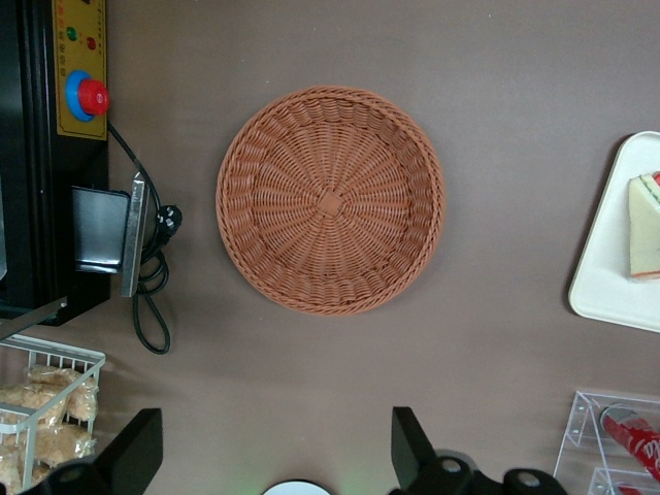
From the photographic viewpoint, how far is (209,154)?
0.556 metres

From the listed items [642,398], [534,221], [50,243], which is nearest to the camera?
[50,243]

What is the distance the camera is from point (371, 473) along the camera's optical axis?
2.123 ft

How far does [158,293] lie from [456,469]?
578 mm

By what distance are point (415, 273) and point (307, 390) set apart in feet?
0.841

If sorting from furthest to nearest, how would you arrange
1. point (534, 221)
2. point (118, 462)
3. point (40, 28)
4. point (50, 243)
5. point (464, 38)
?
1. point (534, 221)
2. point (464, 38)
3. point (50, 243)
4. point (40, 28)
5. point (118, 462)

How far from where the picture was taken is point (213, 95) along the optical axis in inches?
21.29

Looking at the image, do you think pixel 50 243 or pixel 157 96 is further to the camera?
pixel 157 96

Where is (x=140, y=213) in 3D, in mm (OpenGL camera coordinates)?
(-237, 48, -491)

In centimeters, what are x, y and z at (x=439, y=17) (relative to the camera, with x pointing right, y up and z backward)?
(13.9, 30.5, -51.5)

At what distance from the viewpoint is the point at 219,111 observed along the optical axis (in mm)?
545

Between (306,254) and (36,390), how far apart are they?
0.430 meters

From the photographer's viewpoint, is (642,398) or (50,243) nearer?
(50,243)

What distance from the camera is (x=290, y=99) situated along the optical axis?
0.490m

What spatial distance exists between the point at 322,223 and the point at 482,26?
0.330m

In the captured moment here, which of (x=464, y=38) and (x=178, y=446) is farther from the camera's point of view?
(x=178, y=446)

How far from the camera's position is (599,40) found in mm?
514

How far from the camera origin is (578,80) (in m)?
0.524

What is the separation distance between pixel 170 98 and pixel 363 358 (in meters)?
0.463

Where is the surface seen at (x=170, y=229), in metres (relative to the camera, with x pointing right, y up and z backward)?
(-0.225, 0.032, -0.553)

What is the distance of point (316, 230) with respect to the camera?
0.558 m

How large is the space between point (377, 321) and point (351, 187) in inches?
8.00

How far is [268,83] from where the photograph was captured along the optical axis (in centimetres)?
53.6
